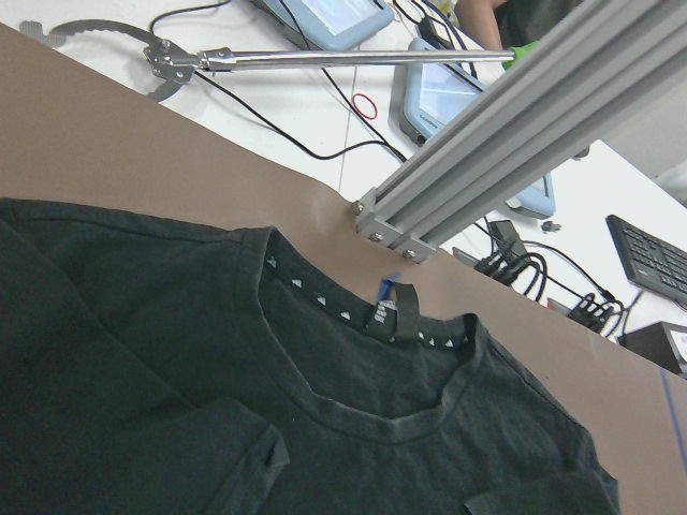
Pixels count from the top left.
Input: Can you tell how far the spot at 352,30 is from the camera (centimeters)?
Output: Its depth is about 67.5 centimeters.
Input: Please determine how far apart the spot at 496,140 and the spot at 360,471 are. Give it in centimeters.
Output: The distance is about 20.9 centimeters.
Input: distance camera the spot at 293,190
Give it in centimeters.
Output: It's roughly 36.1 centimeters from the lens.
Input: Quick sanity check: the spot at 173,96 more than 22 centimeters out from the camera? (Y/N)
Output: Y
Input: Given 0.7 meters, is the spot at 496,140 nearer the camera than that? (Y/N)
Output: Y
